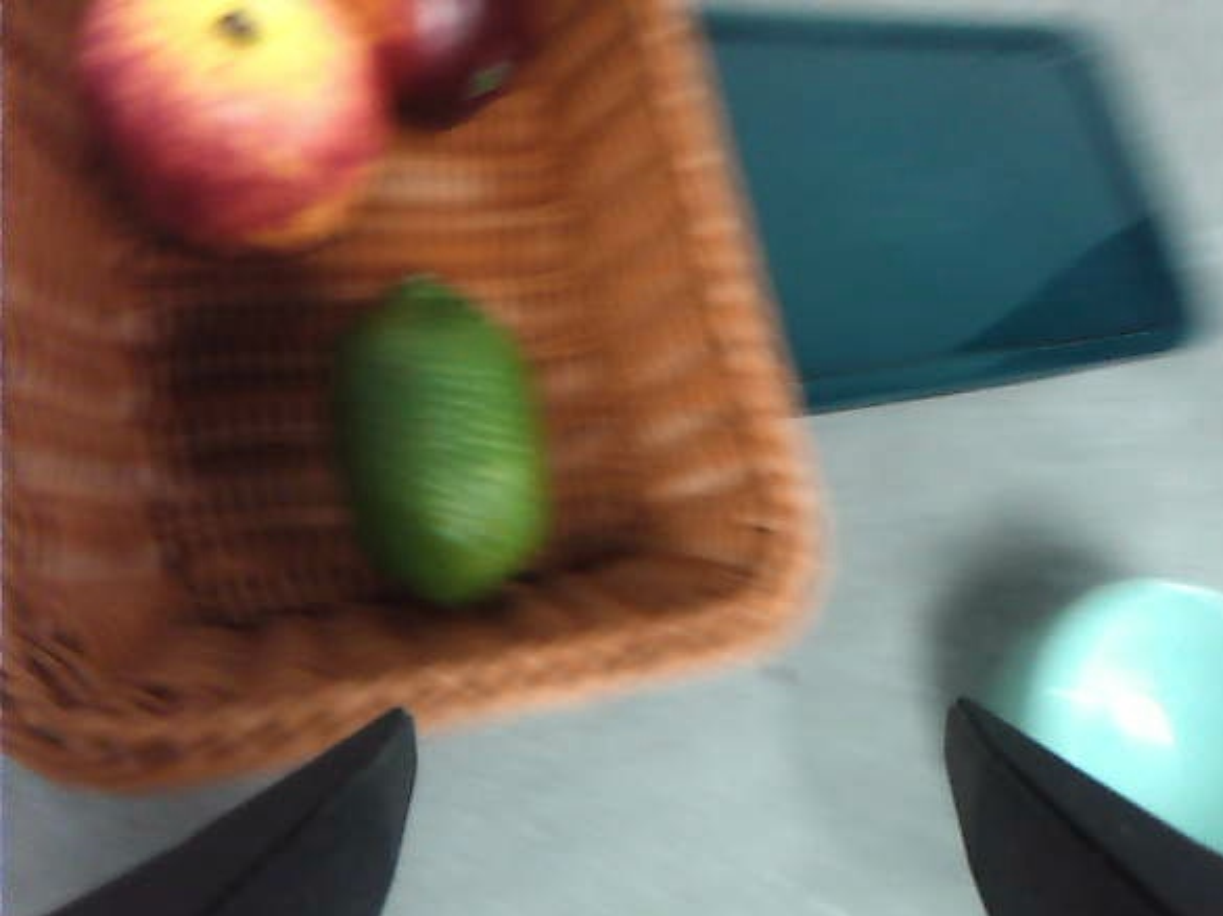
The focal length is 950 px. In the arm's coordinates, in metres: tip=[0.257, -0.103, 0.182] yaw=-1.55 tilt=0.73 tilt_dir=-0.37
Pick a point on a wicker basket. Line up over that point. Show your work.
Wicker basket: at (201, 628)
Going straight down, the gripper lands at: (506, 774)
Gap right in the image ≈ -0.082 m
Gap up in the image ≈ 0.037 m
Image right, in the arm's axes = (cos(yaw), sin(yaw)) = (cos(-1.55), sin(-1.55)) = (0.021, -1.000)
Image up, in the arm's axes = (-sin(yaw), cos(yaw)) = (1.000, 0.021)
Move = gap right × image right + gap up × image up = -0.082 × (0.021, -1.000) + 0.037 × (1.000, 0.021) = (0.035, 0.083) m
Target = tip + move = (0.257, -0.103) + (0.035, 0.083) = (0.292, -0.020) m
Length of the move = √(0.035² + 0.083²) = 0.090 m
Lined up before moving (within 0.02 m)? 0.090 ≥ 0.02, so no
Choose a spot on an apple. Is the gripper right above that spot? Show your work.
Apple: at (239, 109)
Going straight down, the gripper lands at: (506, 774)
Gap right in the image ≈ -0.078 m
Gap up in the image ≈ 0.141 m
Image right, in the arm's axes = (cos(yaw), sin(yaw)) = (cos(-1.55), sin(-1.55)) = (0.021, -1.000)
Image up, in the arm's axes = (-sin(yaw), cos(yaw)) = (1.000, 0.021)
Move = gap right × image right + gap up × image up = -0.078 × (0.021, -1.000) + 0.141 × (1.000, 0.021) = (0.139, 0.081) m
Target = tip + move = (0.257, -0.103) + (0.139, 0.081) = (0.396, -0.022) m
Length of the move = √(0.139² + 0.081²) = 0.161 m
Lined up (within 0.02 m)? 0.161 ≥ 0.02, so no
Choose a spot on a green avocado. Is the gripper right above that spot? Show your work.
Green avocado: at (433, 396)
Going straight down, the gripper lands at: (506, 774)
Gap right in the image ≈ -0.031 m
Gap up in the image ≈ 0.091 m
Image right, in the arm's axes = (cos(yaw), sin(yaw)) = (cos(-1.55), sin(-1.55)) = (0.021, -1.000)
Image up, in the arm's axes = (-sin(yaw), cos(yaw)) = (1.000, 0.021)
Move = gap right × image right + gap up × image up = -0.031 × (0.021, -1.000) + 0.091 × (1.000, 0.021) = (0.090, 0.033) m
Target = tip + move = (0.257, -0.103) + (0.090, 0.033) = (0.347, -0.070) m
Length of the move = √(0.090² + 0.033²) = 0.096 m
Lined up (within 0.02 m)? 0.096 ≥ 0.02, so no
